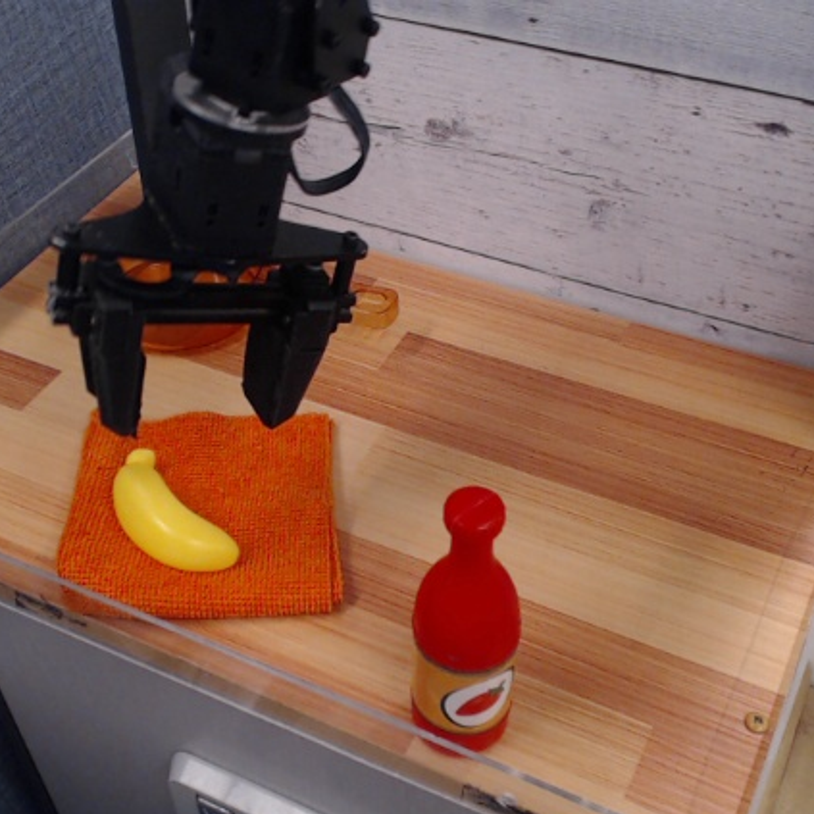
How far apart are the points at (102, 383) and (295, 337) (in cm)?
6.3
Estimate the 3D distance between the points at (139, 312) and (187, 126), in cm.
5.6
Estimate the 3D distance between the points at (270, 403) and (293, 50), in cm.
12.3
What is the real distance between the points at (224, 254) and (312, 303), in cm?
3.6
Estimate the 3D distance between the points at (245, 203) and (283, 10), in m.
0.058
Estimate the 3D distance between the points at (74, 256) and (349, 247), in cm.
8.8
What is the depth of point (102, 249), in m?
0.340
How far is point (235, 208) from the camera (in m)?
0.346
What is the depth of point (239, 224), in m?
0.350
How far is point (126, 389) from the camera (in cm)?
36.6
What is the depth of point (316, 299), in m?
0.378
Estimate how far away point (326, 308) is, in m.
0.379
